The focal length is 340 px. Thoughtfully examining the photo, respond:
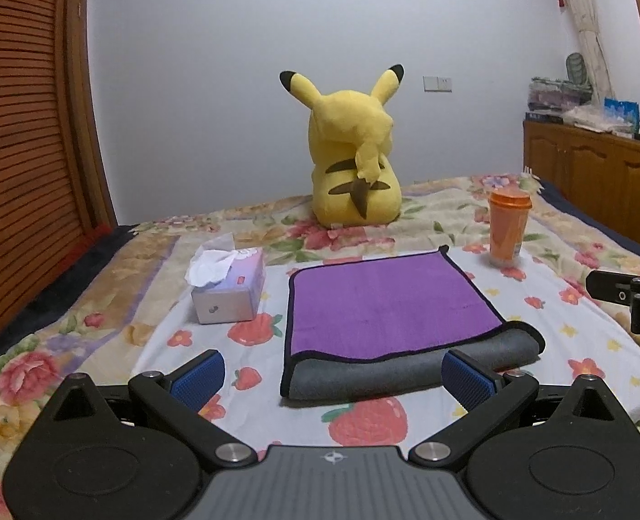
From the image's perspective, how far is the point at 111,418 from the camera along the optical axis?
0.063 metres

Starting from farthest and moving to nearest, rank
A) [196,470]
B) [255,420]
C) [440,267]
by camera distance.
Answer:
1. [440,267]
2. [255,420]
3. [196,470]

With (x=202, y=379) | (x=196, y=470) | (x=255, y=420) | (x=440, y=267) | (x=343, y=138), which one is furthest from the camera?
(x=343, y=138)

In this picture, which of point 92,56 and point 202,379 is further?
point 92,56

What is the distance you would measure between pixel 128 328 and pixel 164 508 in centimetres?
56.0

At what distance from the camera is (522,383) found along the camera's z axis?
0.081m

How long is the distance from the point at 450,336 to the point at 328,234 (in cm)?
45.3

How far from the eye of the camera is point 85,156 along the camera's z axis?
772mm

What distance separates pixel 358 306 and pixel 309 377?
0.572ft

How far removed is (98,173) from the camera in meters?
1.580

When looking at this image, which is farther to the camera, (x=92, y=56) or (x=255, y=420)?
(x=92, y=56)

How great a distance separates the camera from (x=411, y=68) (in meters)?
1.566

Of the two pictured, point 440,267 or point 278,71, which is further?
point 278,71

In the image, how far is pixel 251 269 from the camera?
0.509m

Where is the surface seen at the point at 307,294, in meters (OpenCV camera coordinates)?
(-0.020, 0.053, 0.527)

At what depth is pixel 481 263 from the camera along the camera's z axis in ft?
1.867

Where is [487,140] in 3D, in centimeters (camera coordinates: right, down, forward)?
(97.8, -72.0, 173.7)

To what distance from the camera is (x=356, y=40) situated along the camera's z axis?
58.79 inches

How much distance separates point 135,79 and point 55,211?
1235mm

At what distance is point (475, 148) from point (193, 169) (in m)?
1.611

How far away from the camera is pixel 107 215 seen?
1676 mm

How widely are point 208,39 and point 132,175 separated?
2.849 ft

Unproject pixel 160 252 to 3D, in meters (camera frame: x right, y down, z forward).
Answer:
(-0.403, -0.022, 0.784)
